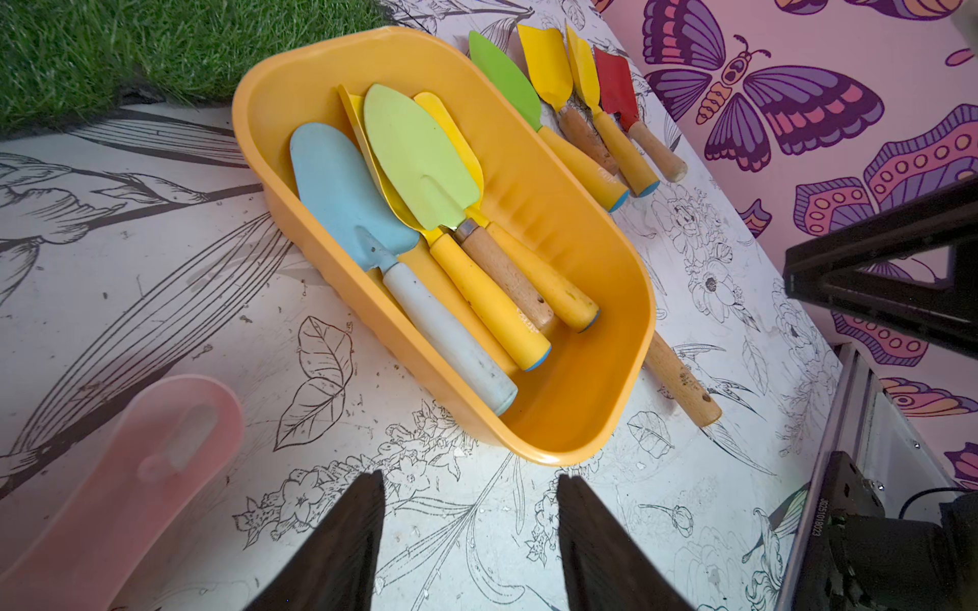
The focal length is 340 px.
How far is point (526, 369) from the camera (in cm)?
22.8
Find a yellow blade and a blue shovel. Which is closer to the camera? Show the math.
Yellow blade: pixel (551, 79), depth ≈ 37.1 cm
Blue shovel: pixel (341, 198), depth ≈ 19.7 cm
Comparison: 19.7 < 37.1
Answer: blue shovel
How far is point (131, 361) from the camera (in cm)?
15.6
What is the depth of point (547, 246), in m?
0.27
